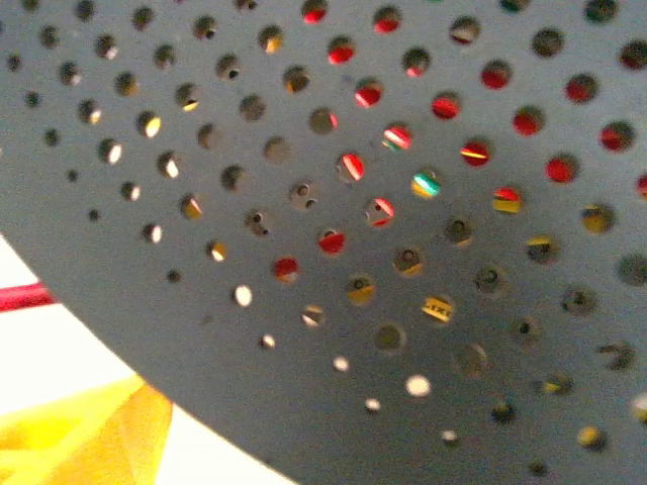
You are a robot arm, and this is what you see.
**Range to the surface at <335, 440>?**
9.6 centimeters.

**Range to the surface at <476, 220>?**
9.3 centimeters.

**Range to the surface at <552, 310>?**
9.0 centimeters.

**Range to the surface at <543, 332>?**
9.0 centimeters.

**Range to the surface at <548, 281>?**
9.1 centimeters.

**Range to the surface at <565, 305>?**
9.0 centimeters.

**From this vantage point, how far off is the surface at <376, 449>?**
9.5 centimeters.

